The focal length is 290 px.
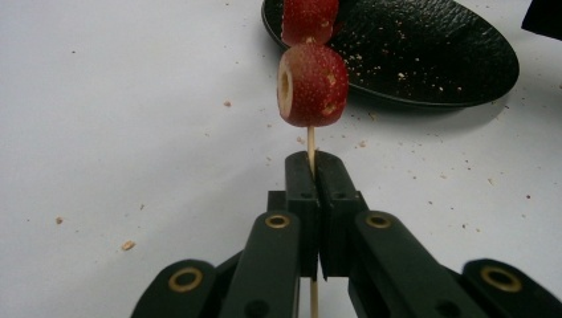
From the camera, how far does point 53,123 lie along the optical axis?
163mm

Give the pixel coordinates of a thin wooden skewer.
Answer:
(309, 142)

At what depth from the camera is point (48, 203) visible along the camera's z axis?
0.133 meters

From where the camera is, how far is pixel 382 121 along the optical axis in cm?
19.4

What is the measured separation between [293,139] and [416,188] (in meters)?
0.076

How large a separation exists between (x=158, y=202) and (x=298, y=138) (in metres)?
0.086

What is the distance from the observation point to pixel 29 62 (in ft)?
0.633

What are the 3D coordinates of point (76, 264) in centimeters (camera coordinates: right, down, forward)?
(-8.5, 4.4, 11.8)

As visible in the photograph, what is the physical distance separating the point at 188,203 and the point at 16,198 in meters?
0.079

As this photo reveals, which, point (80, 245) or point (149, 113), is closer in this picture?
point (80, 245)

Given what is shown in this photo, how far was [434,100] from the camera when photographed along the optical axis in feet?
0.598

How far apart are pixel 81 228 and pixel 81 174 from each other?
31 millimetres

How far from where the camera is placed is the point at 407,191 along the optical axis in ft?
0.526

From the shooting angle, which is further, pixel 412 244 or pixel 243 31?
pixel 243 31

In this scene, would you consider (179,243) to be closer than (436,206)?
Yes

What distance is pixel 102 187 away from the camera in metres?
0.141

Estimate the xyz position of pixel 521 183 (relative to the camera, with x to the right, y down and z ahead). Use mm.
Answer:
(146, 15, 173)

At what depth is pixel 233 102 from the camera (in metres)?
0.190
